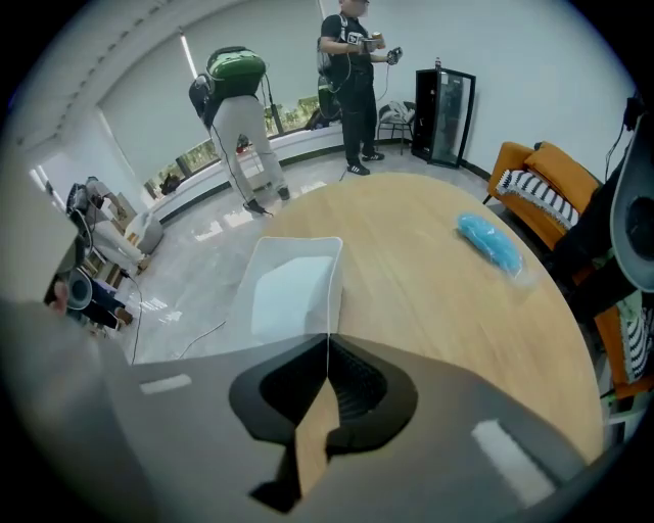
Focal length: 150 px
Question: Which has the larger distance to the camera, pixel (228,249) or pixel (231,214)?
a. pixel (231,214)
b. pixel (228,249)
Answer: a

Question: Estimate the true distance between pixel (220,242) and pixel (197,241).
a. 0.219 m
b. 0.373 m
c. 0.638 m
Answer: b

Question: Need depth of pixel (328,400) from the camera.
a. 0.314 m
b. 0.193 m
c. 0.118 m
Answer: c

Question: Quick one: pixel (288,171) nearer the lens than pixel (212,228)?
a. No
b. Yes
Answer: a

